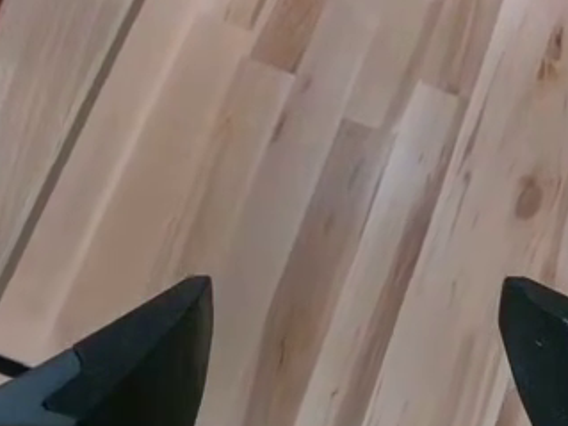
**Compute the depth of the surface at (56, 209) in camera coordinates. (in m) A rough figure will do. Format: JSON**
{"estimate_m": 0.42}

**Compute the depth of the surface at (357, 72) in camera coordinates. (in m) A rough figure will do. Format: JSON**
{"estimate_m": 0.44}

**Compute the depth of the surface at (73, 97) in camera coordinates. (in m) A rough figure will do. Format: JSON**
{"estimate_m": 0.28}

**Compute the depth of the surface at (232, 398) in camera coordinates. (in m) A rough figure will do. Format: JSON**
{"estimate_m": 0.40}

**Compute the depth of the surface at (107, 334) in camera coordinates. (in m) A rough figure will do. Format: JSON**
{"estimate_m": 0.08}

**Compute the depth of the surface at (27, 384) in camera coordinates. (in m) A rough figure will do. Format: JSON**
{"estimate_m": 0.07}

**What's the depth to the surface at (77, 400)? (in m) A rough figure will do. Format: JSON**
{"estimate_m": 0.06}

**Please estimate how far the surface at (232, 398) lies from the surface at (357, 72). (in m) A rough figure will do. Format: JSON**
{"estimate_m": 0.26}

